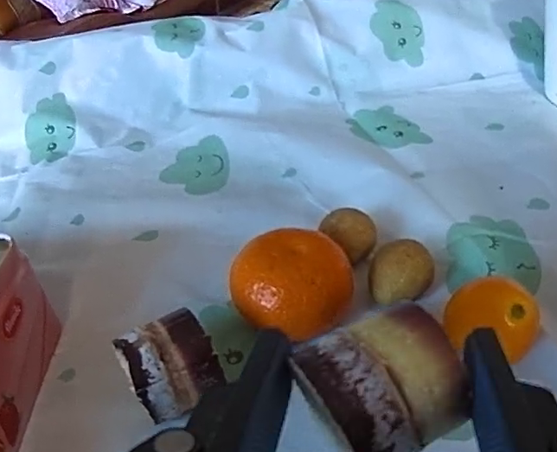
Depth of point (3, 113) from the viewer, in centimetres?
37.1 centimetres.
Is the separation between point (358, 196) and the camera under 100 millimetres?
No.
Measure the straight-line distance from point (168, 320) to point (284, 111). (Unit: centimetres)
23.0 centimetres.
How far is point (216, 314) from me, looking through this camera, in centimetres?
22.0 centimetres.
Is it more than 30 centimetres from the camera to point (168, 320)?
No.
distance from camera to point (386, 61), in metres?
0.395 metres.
